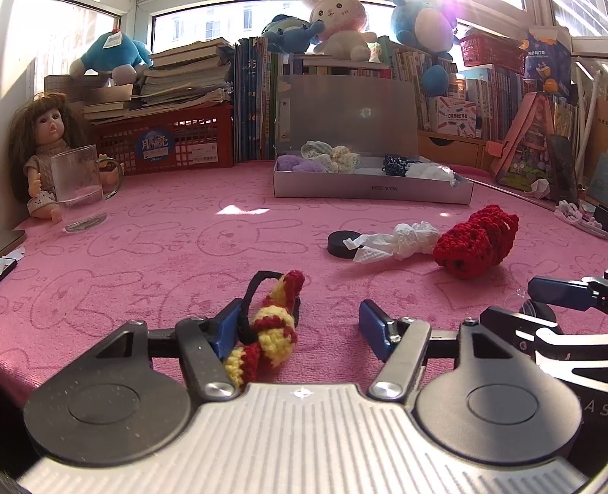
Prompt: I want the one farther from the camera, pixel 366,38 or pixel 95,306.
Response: pixel 366,38

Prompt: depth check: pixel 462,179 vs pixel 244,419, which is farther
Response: pixel 462,179

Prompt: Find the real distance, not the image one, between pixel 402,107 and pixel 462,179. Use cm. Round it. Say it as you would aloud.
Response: twenty-six centimetres

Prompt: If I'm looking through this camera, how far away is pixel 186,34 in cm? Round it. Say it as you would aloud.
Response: sixty-six centimetres

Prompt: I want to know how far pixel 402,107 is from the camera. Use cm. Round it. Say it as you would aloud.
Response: fifty-seven centimetres

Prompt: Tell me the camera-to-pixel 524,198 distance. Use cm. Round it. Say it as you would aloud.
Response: forty-four centimetres

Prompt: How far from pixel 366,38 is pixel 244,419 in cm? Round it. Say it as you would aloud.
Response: seventy-seven centimetres

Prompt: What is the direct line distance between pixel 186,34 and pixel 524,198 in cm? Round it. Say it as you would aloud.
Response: one hundred one centimetres

